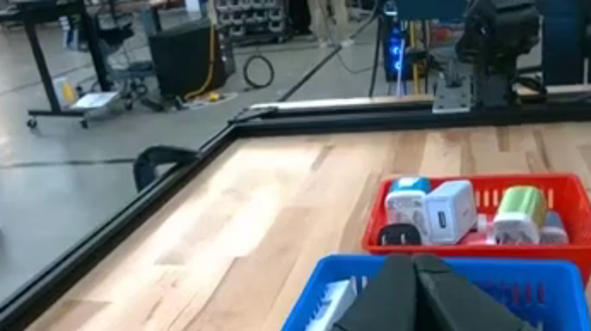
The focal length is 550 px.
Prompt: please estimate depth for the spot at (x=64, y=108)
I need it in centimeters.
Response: 410.1 cm.

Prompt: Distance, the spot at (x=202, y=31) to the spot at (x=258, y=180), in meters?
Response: ~3.415 m

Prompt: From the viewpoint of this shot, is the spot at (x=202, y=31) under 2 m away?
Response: No

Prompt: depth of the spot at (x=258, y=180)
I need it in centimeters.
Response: I'd estimate 64.5 cm.

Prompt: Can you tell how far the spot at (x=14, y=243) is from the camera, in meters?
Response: The depth is 2.562 m.

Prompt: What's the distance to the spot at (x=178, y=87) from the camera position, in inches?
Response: The camera is 155.7 in from the spot at (x=178, y=87).

